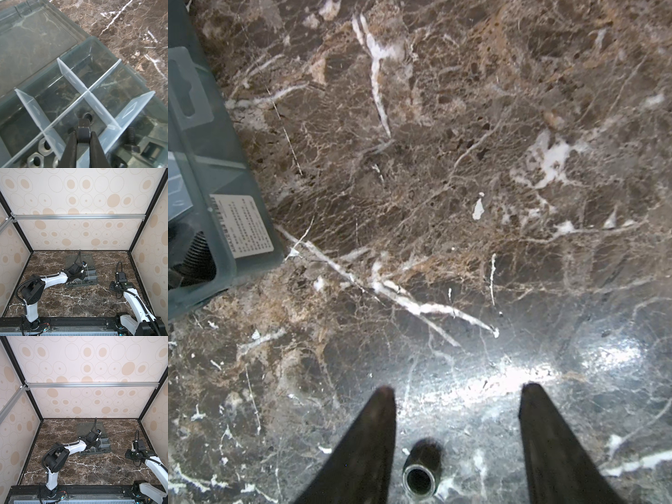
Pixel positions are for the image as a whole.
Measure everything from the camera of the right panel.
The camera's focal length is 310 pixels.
**I want to know the distance between the gripper fingertips and the loose dark nut @ (421, 475). Give it in centimeters. Round it. Write numbers in words.**
Thirteen centimetres

